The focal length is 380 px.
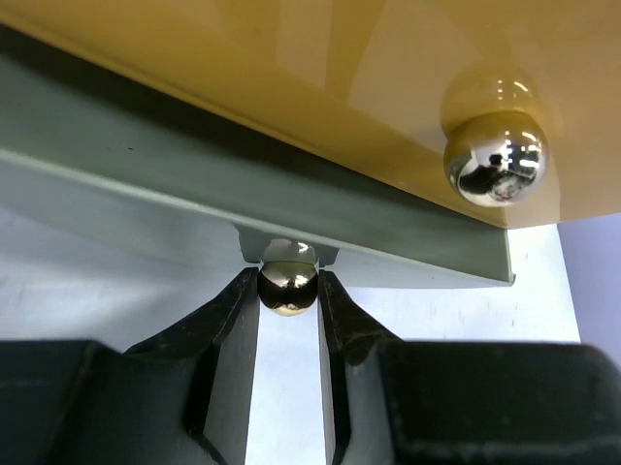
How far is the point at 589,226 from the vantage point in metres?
0.543

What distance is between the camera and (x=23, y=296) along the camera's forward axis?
13.8 cm

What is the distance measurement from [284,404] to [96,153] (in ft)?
0.546

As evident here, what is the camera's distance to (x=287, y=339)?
8.19 inches

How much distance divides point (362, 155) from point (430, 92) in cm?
2.9

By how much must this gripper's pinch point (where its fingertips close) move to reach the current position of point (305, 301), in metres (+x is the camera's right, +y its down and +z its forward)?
(0.006, 0.006, -0.017)

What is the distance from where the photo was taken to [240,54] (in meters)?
0.065

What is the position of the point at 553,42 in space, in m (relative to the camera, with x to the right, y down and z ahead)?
(0.041, -0.031, 0.061)

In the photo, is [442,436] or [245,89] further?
[245,89]

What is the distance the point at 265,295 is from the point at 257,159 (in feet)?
0.173

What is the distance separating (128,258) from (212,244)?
0.066m

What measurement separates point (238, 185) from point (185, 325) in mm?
36

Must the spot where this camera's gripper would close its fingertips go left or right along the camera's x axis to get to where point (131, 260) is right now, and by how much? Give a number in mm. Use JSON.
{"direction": "left", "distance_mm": 69}

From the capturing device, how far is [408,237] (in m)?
0.133

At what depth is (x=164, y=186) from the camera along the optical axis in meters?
0.083

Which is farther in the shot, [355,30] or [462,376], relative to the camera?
[355,30]

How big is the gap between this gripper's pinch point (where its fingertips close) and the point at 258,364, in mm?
69

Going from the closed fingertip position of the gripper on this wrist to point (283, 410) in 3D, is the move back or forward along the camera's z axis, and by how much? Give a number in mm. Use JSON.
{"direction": "forward", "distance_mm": 50}

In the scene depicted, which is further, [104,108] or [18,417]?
[104,108]

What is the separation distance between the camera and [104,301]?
0.507ft

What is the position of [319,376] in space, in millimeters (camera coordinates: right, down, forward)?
(9, 80, 218)

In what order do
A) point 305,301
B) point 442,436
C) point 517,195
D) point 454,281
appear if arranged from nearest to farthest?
point 442,436, point 517,195, point 305,301, point 454,281

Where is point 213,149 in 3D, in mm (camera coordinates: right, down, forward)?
(-21, -21, 91)

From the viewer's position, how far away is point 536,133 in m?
0.079

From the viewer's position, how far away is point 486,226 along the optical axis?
0.169 metres

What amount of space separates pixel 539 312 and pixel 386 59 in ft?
1.506

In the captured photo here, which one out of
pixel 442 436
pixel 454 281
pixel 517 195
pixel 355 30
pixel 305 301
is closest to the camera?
pixel 442 436
